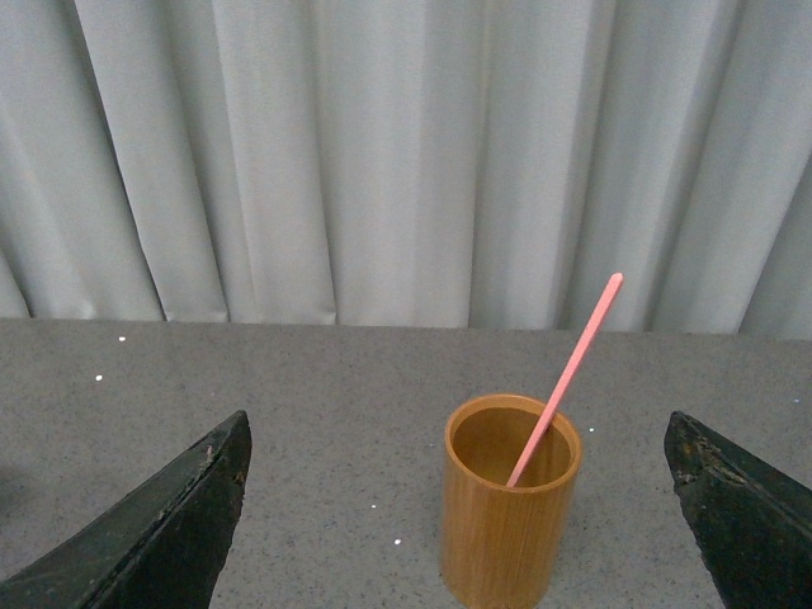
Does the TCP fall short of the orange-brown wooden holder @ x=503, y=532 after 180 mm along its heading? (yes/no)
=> No.
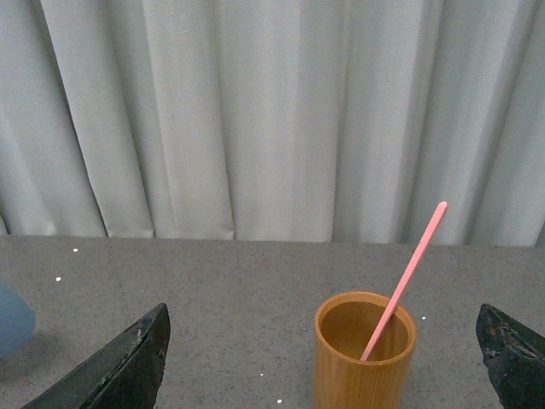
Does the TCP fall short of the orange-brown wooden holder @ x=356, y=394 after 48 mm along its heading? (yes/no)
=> Yes.
